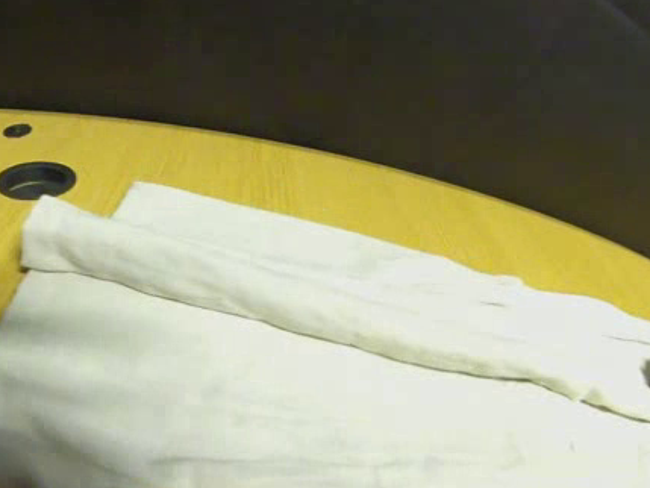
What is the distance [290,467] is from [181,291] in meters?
0.094

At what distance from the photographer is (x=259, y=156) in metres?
0.348

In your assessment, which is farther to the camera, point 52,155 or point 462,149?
point 462,149

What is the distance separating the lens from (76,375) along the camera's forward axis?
147 millimetres

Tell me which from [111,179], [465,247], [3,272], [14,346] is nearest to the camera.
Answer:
[14,346]

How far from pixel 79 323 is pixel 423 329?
0.501 ft

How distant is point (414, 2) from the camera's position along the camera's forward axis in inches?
11.30

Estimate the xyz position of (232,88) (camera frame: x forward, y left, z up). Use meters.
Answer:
(0.336, 0.057, 0.127)

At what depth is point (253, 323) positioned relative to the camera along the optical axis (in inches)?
7.88

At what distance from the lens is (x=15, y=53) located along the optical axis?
11.02 inches

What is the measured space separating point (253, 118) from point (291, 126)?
30 mm

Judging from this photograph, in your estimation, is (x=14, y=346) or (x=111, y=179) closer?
(x=14, y=346)

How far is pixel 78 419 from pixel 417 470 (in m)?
0.127

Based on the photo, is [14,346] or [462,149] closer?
[14,346]

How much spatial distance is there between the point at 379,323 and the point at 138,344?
106 millimetres

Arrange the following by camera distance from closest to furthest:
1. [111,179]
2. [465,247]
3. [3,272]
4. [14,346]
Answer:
[14,346], [3,272], [111,179], [465,247]

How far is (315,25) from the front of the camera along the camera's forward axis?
0.299m

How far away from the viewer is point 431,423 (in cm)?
18.9

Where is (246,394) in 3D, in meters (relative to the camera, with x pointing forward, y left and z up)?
(0.167, 0.026, -0.061)

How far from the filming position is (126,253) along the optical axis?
19.4 centimetres

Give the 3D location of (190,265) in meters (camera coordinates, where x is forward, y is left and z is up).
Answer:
(0.200, 0.057, -0.011)

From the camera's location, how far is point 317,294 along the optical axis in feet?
0.701

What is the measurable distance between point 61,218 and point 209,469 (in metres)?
0.138
